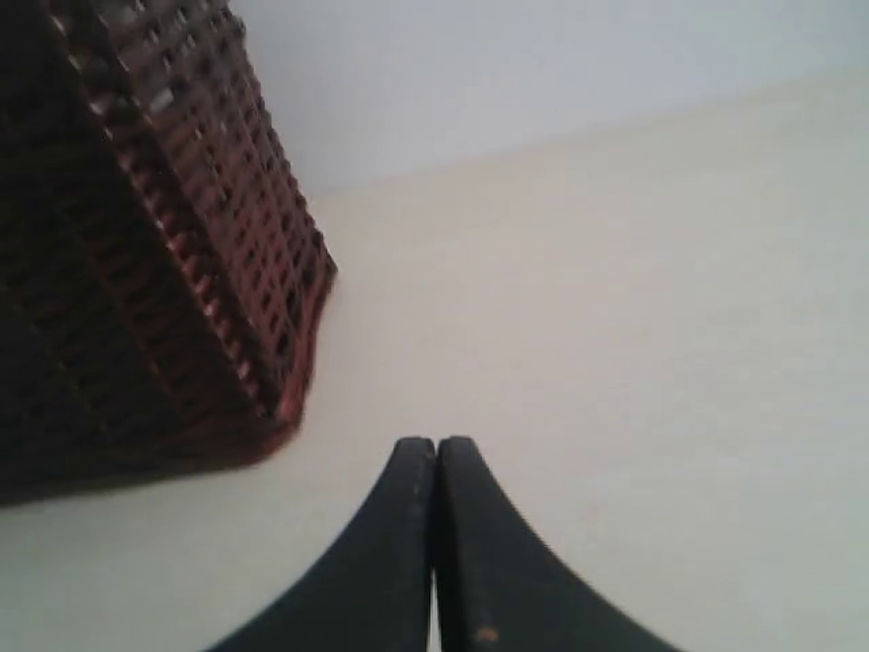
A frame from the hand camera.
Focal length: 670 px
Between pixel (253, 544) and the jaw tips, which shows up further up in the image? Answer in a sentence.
The jaw tips are further up in the image.
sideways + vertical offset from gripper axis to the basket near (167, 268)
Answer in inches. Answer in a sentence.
To center the basket near (167, 268) on the tool axis, the gripper moves 5 in left and 1 in down.
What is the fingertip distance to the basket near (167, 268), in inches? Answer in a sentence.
The gap from the gripper tips to the basket is around 10 in.
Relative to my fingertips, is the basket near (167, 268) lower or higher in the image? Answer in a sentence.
In the image, the basket near (167, 268) appears higher than the fingertips.
